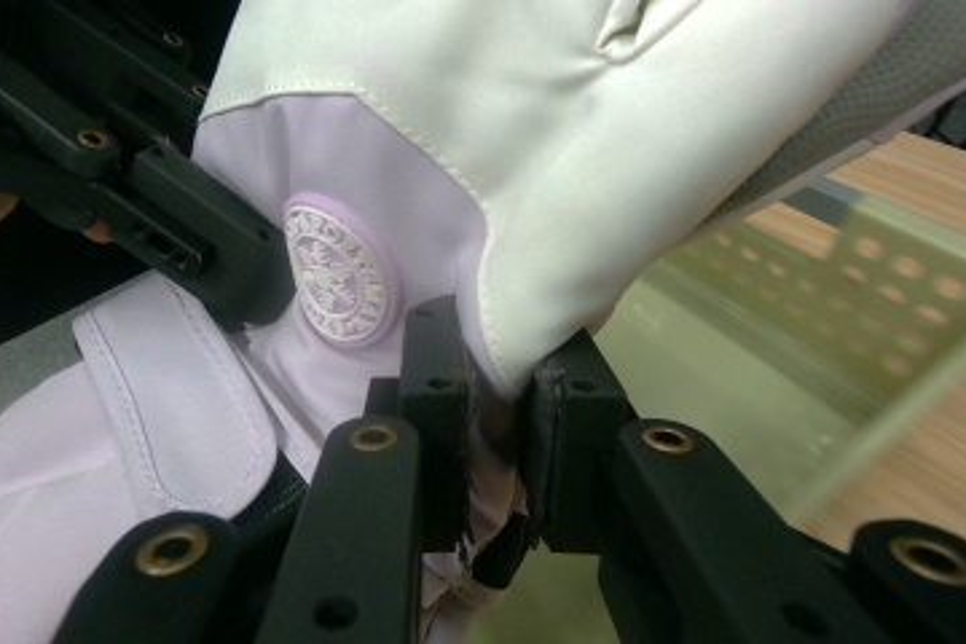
### How big is the round embossed badge along its longest side in centimetres?
Approx. 2.8 centimeters

